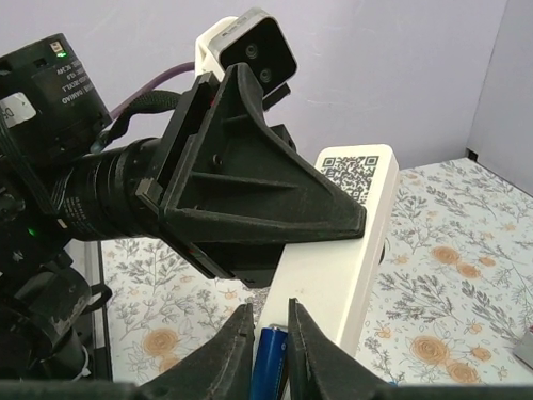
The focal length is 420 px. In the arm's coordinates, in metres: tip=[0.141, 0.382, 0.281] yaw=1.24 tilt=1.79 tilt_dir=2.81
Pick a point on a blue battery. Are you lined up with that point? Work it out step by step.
Blue battery: pixel (270, 358)
Going straight down, the gripper lands at: (270, 327)
Error right in the picture ≈ 0.000 m
Error up in the picture ≈ -0.016 m
Picture right, in the arm's axes = (cos(yaw), sin(yaw)) = (cos(1.24), sin(1.24)) = (0.325, 0.946)
Picture up, in the arm's axes = (-sin(yaw), cos(yaw)) = (-0.946, 0.325)
Move = error right * picture right + error up * picture up = 0.000 * (0.325, 0.946) + (-0.016) * (-0.946, 0.325) = (0.015, -0.005) m
Goal = tip + move = (0.141, 0.382) + (0.015, -0.005) = (0.156, 0.377) m
Distance to move = sqrt(0.015^2 + (-0.005)^2) = 0.016 m
Lined up (within 0.02 m)? 0.016 < 0.02, so yes
